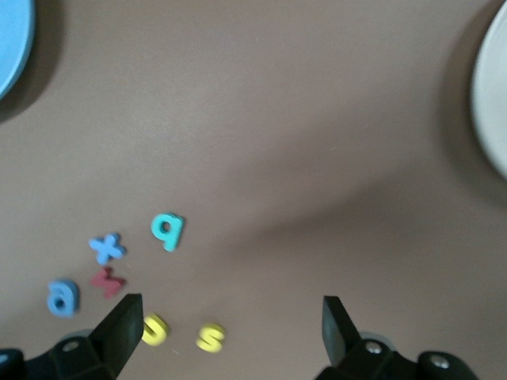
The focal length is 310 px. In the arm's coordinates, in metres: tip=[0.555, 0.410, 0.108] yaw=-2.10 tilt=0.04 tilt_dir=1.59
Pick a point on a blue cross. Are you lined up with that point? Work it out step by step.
Blue cross: at (108, 247)
Where the gripper would land: (246, 238)
Offset right in the picture ≈ -0.125 m
Offset up in the picture ≈ -0.005 m
Picture right, in the arm's axes = (cos(yaw), sin(yaw)) = (cos(-2.10), sin(-2.10)) = (-0.505, -0.863)
Picture up, in the arm's axes = (-sin(yaw), cos(yaw)) = (0.863, -0.505)
Move = offset right × picture right + offset up × picture up = -0.125 × (-0.505, -0.863) + (-0.005) × (0.863, -0.505) = (0.059, 0.110) m
New position = tip + move = (0.555, 0.410) + (0.059, 0.110) = (0.614, 0.520) m
Distance to move = √(0.059² + 0.110²) = 0.125 m
Lined up (within 0.02 m)? 0.125 ≥ 0.02, so no
